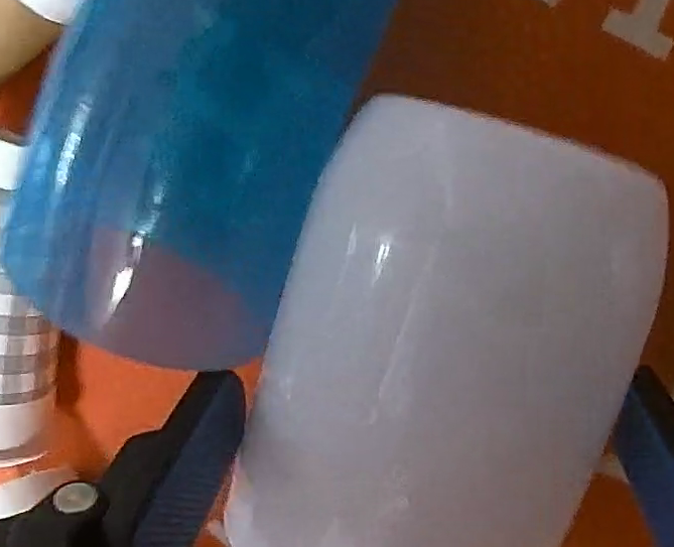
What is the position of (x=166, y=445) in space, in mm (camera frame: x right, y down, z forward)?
(-29, 28, 97)

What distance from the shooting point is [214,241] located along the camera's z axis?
105mm

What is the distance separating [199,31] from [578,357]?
0.268 feet

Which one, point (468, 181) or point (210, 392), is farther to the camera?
point (210, 392)

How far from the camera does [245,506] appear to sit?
0.379 feet

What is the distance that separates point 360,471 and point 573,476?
0.037 metres

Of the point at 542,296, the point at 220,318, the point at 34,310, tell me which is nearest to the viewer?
the point at 542,296

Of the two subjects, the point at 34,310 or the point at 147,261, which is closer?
the point at 147,261

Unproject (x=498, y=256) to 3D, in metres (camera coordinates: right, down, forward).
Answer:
(0.023, -0.002, 0.088)

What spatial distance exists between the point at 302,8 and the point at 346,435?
0.233ft

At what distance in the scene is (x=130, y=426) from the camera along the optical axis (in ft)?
0.636

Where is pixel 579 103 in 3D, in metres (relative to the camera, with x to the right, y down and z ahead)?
(0.056, -0.039, 0.131)

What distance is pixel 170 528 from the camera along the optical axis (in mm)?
88

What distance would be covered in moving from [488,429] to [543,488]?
1.7 centimetres

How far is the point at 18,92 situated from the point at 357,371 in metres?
0.171

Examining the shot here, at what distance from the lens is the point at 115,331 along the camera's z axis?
0.108 meters

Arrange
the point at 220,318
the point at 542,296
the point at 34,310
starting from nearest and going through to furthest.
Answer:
1. the point at 542,296
2. the point at 220,318
3. the point at 34,310

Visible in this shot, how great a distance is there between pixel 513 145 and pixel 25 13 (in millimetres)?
140

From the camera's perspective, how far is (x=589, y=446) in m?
0.098

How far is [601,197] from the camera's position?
8.7 centimetres

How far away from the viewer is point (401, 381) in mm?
93

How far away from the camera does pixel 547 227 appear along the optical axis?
3.42 inches
